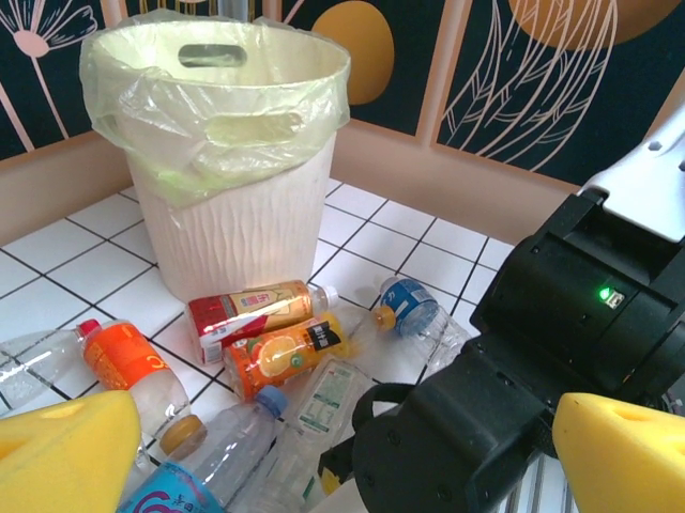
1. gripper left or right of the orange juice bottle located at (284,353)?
Right
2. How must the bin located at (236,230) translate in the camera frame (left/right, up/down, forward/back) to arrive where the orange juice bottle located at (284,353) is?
2.1 inches right, 5.1 inches down, 0.5 inches back
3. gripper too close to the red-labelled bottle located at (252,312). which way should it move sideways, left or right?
Right
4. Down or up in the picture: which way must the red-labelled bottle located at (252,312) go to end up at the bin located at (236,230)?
Up
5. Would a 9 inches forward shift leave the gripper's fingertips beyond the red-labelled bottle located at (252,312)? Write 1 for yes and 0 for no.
0
